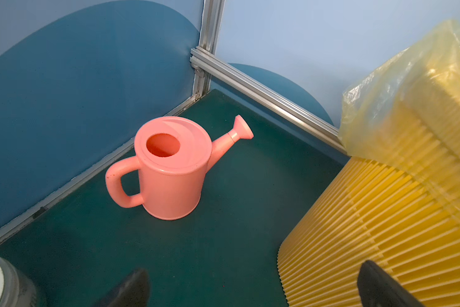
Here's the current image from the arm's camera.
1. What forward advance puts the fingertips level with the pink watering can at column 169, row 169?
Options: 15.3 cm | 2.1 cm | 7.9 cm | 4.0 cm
15.3 cm
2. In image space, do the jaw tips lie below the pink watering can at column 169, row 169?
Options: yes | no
yes
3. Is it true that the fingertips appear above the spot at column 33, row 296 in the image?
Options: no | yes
yes
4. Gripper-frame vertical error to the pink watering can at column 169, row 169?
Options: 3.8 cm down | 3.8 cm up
3.8 cm down
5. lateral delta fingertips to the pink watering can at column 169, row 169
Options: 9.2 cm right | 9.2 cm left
9.2 cm left
